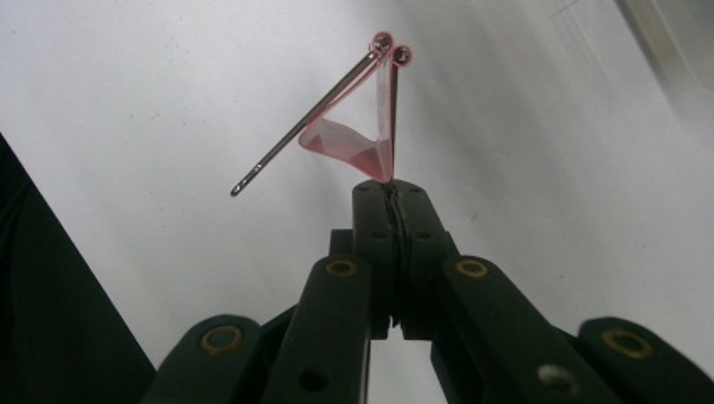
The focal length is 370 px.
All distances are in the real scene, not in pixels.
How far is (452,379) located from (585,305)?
106 mm

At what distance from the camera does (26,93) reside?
149 millimetres

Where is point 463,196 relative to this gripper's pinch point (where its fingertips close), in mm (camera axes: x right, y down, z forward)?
(33, -9, 31)

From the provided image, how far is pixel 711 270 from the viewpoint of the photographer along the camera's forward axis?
0.461ft

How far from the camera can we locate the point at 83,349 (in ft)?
0.694

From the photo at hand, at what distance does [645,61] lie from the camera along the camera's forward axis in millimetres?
135

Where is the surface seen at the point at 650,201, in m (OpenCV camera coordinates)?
(0.113, 0.000, 0.140)

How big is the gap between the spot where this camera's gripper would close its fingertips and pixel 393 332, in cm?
5.9

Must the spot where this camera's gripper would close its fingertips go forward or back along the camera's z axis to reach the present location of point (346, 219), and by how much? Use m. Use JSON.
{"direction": "forward", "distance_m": 0.034}

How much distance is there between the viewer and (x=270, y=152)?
14.6 centimetres

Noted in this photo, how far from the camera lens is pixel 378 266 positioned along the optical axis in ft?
0.265

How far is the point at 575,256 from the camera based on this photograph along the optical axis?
144mm

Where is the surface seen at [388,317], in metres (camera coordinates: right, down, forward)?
(0.007, 0.026, 0.083)

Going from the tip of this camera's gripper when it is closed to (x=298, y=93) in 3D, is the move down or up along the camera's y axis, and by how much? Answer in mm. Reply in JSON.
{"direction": "up", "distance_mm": 49}

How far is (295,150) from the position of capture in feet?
0.477

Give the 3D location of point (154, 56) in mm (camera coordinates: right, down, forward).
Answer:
(-81, -58, 145)

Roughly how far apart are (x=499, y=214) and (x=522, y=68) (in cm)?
5.6

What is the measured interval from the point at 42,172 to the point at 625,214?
0.774 ft

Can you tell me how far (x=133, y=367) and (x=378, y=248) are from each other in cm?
19.4

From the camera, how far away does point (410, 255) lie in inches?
3.16

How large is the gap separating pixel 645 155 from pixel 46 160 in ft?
0.786

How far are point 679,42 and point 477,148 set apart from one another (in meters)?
0.081
